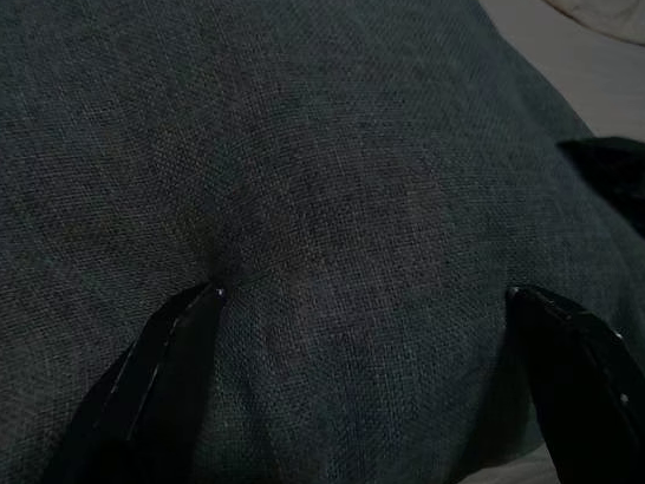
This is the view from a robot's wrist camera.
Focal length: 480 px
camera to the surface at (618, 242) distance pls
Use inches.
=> 5.0 in
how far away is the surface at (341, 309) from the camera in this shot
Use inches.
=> 3.8 in
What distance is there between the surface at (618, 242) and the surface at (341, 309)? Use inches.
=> 3.3 in
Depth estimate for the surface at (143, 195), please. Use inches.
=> 4.1 in
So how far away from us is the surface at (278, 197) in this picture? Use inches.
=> 4.0 in
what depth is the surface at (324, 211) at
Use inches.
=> 4.0 in
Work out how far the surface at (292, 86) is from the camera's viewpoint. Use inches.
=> 4.1 in
